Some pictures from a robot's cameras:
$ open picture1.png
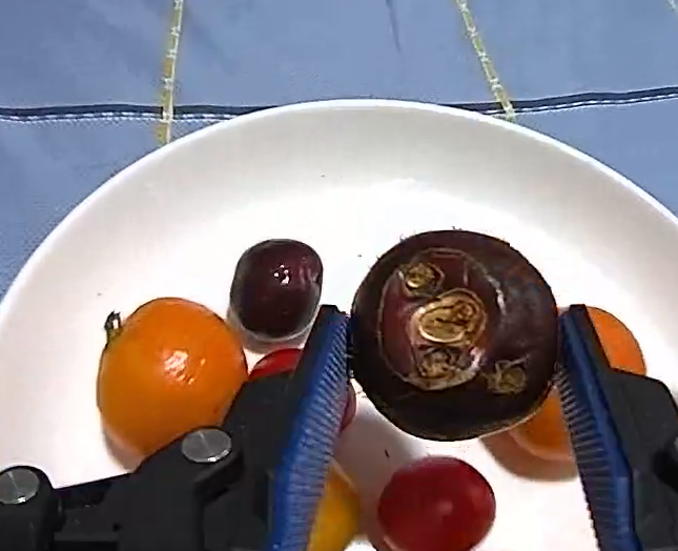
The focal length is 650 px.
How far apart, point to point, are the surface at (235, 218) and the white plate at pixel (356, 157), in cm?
Close to 4.8 centimeters.
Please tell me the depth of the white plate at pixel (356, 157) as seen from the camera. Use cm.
22.8 centimeters or so.
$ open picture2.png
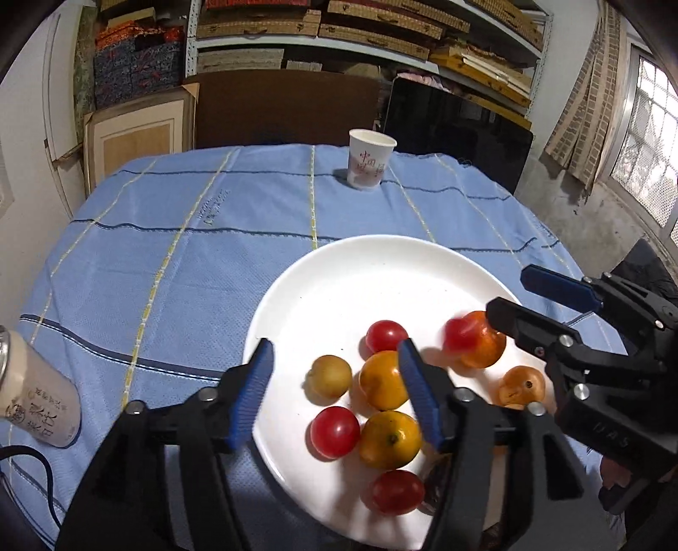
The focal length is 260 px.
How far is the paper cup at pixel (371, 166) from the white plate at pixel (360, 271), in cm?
They're about 20.5 centimeters apart.
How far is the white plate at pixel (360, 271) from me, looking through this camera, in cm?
22.8 centimeters from the camera.
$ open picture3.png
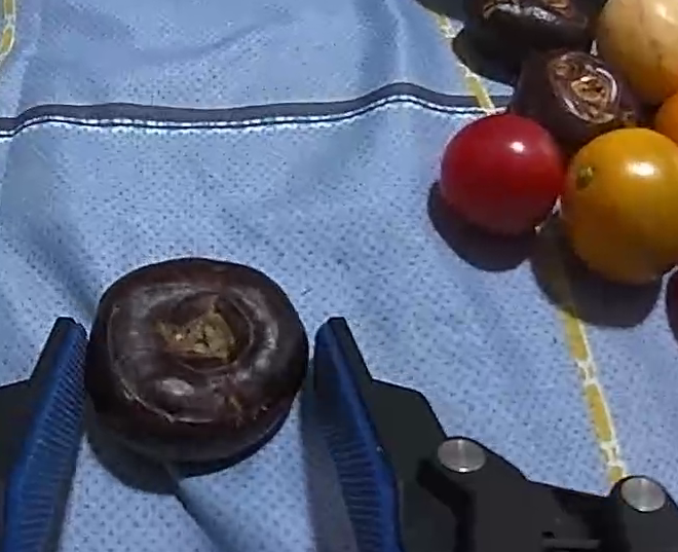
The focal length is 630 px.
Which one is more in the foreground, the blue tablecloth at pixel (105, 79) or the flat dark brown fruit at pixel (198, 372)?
The flat dark brown fruit, I think.
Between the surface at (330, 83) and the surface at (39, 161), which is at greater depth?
The surface at (330, 83) is the more distant one.
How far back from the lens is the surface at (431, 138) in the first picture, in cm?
I'd estimate 22.9 centimeters.
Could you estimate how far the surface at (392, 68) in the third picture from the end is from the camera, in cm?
Its depth is about 30.1 centimeters.
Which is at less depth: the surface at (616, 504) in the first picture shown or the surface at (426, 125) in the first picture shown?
The surface at (616, 504) in the first picture shown sits closer.
